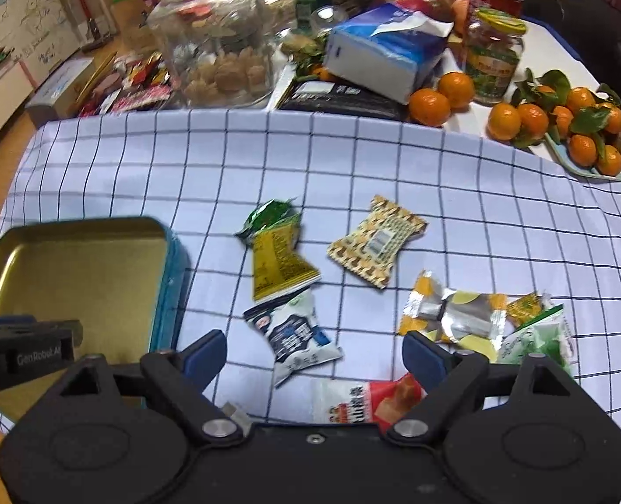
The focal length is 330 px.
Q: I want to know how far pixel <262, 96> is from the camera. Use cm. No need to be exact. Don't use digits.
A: Thirty-five centimetres
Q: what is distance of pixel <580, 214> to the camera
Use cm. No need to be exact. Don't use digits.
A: Twenty-five centimetres
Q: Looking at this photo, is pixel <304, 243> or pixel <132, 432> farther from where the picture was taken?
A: Pixel <304, 243>
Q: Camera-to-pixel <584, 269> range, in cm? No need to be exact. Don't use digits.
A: Twenty-three centimetres
